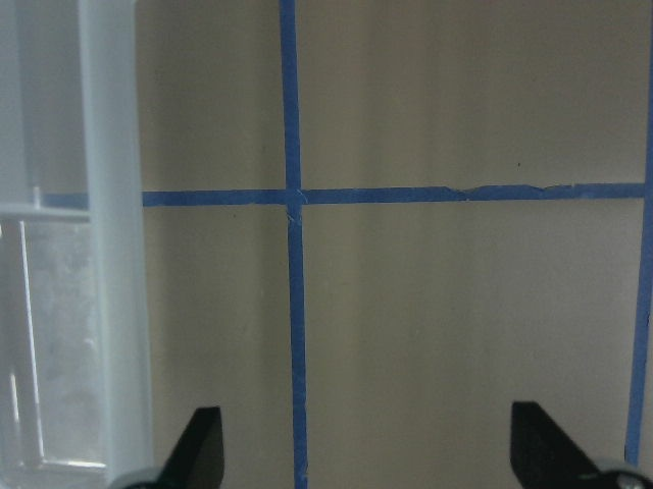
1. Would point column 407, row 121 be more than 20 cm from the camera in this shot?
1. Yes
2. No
1
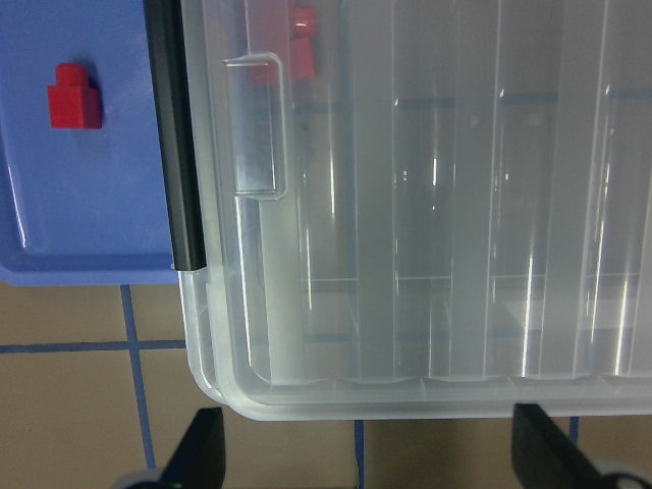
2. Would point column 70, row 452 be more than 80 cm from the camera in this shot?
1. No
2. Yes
1
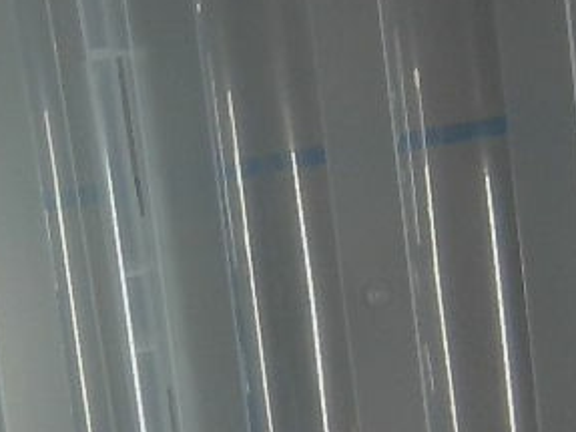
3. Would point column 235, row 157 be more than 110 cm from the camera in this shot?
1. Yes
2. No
2
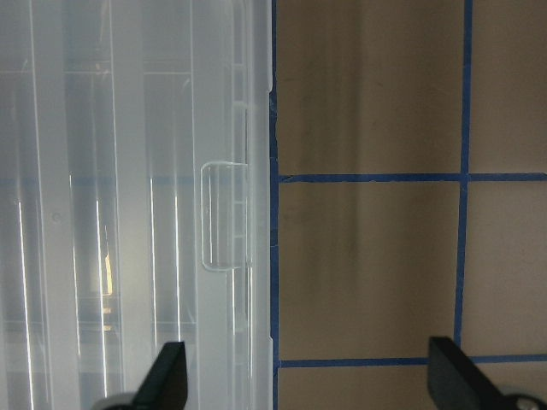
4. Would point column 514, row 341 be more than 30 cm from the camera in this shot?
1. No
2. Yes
2
